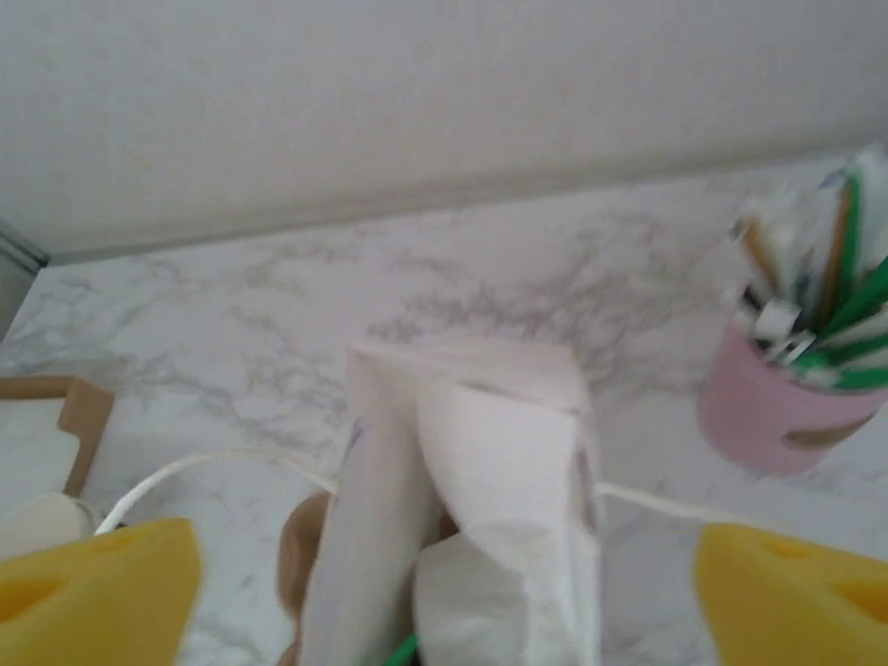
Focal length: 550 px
gripper has to go right for the pink cup at (774, 426)? True or false? true
Please estimate the fingertips' distance from the paper bag at (476, 429). I need it in m. Number only. 0.226
Is the pink cup at (774, 426) still farther away than 0.39 meters along the line the tool tip is pointing? True or false? false
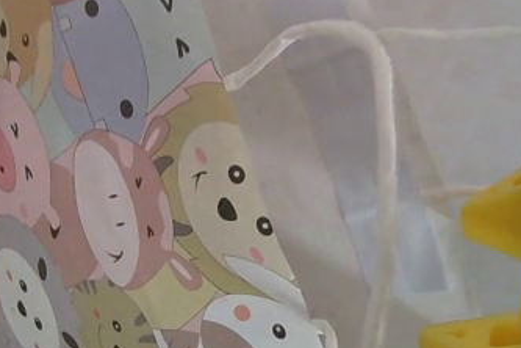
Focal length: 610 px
gripper has to go right for the cartoon-animal bag at (111, 320)? True or false? false
Is the cartoon-animal bag at (111, 320) still farther away than 0.035 meters along the line the tool tip is pointing? True or false? true
